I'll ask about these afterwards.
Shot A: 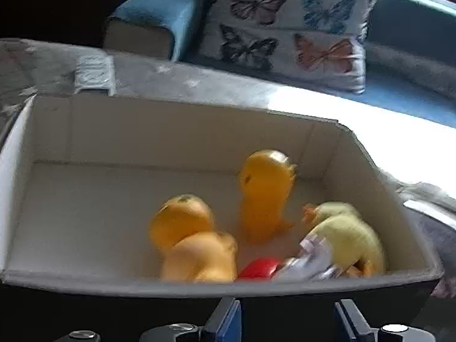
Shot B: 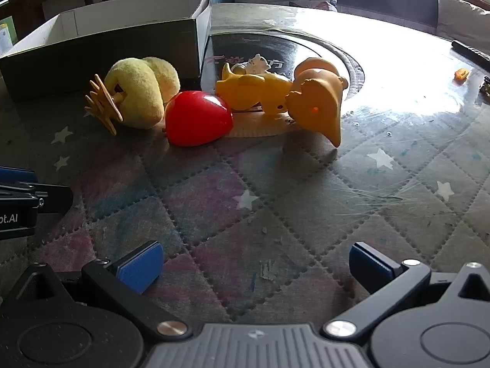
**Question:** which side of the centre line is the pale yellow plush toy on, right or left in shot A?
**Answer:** right

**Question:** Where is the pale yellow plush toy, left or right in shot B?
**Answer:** left

